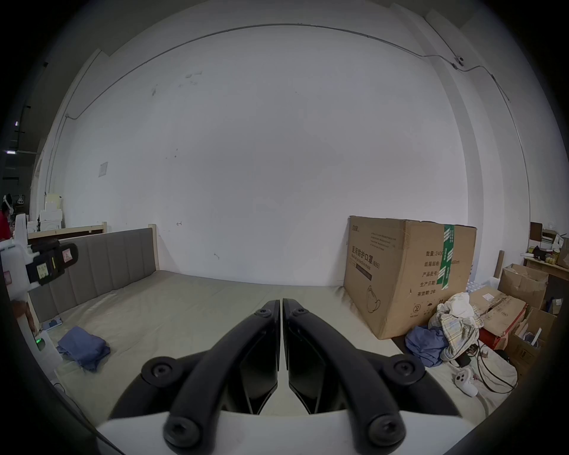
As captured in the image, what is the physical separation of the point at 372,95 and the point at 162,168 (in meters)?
1.882

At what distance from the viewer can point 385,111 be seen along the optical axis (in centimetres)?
101.0

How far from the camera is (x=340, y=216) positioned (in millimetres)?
1106

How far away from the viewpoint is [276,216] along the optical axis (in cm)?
112.1

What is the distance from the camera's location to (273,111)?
105.8 cm

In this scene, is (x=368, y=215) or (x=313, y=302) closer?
(x=313, y=302)

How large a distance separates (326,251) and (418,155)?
44.90 inches

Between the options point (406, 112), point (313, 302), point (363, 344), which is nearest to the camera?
point (363, 344)

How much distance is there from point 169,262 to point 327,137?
1.577 metres

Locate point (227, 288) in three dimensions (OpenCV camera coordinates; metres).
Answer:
(-0.369, 0.392, 1.006)

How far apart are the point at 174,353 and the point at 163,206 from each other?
1144 millimetres

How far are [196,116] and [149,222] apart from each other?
0.988 meters

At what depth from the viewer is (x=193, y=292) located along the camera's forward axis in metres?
0.892

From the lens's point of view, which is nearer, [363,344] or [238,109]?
[363,344]

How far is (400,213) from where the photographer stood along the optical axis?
108.3 cm

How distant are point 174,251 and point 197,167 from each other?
693 mm

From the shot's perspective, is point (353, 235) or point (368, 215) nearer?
point (353, 235)

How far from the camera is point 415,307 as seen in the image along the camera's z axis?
50.4 centimetres

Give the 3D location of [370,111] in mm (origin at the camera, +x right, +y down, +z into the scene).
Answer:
(688, -930, 1020)

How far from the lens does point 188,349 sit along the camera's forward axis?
0.435 metres

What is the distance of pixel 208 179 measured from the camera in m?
1.116

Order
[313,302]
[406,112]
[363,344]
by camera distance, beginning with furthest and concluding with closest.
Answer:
[406,112] > [313,302] > [363,344]

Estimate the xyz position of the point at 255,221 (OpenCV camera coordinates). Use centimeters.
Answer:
(-19.6, -4.5, 112.9)
